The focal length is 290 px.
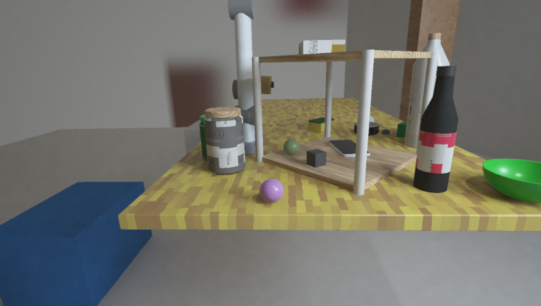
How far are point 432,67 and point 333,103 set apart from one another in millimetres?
1190

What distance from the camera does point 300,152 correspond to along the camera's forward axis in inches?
30.91

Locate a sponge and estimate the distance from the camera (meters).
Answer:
[319, 125], 1.062 meters

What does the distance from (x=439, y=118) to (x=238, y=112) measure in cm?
39.6

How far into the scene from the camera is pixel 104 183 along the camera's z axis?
1.752m

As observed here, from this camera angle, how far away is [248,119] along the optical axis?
0.795m

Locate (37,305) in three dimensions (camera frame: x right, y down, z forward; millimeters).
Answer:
(-1047, 683, 1306)

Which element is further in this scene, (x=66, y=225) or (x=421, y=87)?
(x=66, y=225)

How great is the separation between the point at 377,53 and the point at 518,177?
38.0 cm

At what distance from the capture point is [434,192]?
1.808 feet

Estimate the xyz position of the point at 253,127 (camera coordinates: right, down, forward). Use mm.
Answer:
(-48, -71, 820)

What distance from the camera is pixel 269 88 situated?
0.969m

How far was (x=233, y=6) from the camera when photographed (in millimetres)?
729

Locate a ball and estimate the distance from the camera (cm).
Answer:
[271, 190], 50.7 cm

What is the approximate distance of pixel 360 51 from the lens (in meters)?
0.496

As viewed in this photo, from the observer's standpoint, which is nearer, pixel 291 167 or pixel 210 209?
pixel 210 209

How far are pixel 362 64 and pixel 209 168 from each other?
15.79 inches

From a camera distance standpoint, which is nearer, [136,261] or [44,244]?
[44,244]

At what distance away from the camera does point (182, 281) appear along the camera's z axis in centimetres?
147.2

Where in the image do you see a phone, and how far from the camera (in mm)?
(345, 147), 792 mm
